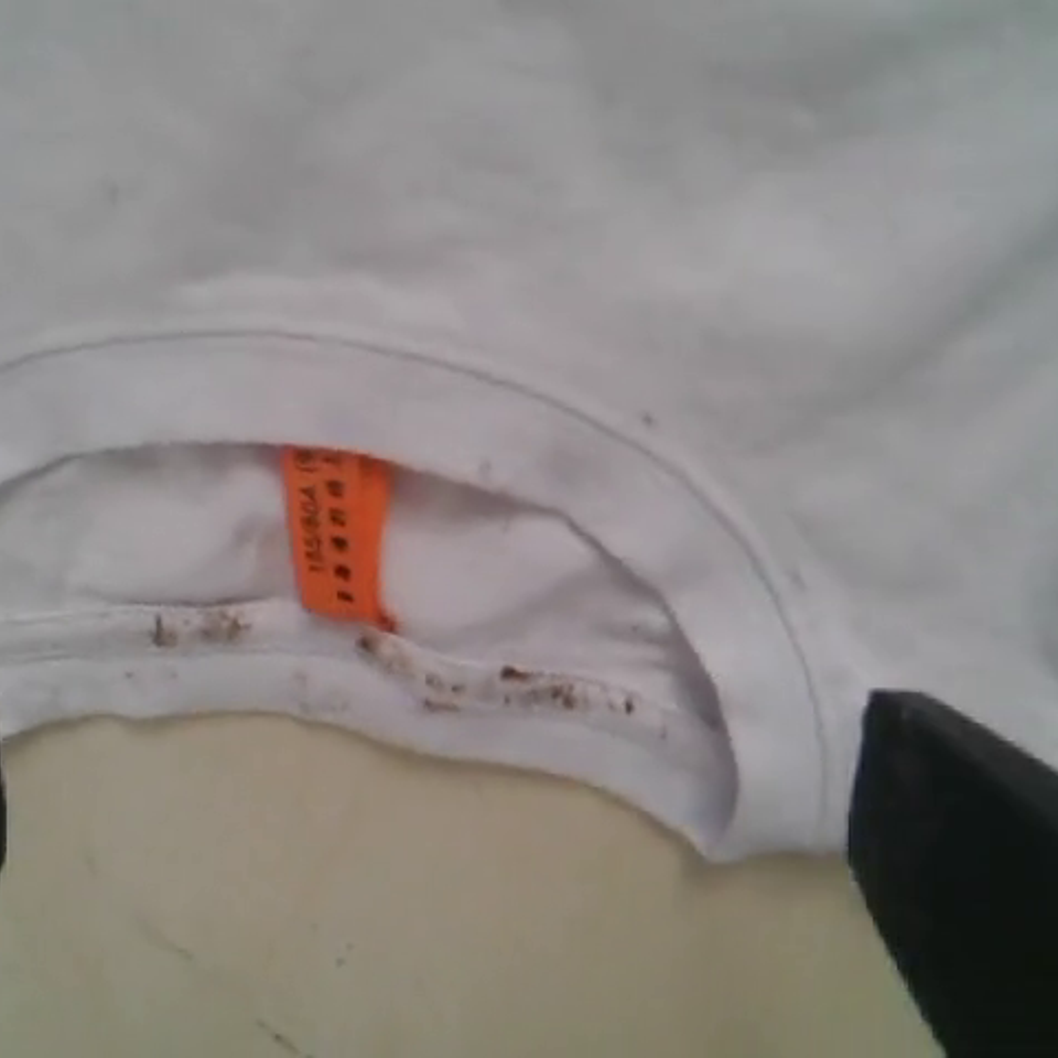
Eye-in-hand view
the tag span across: 1.6 centimeters
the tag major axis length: 3.0 centimeters
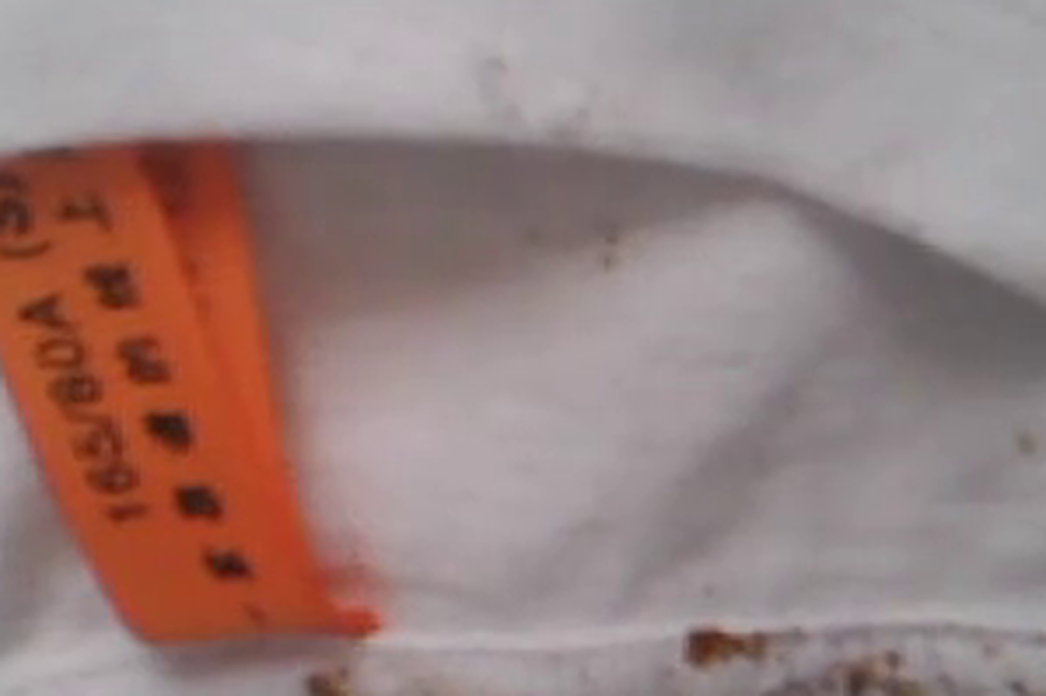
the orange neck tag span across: 1.6 centimeters
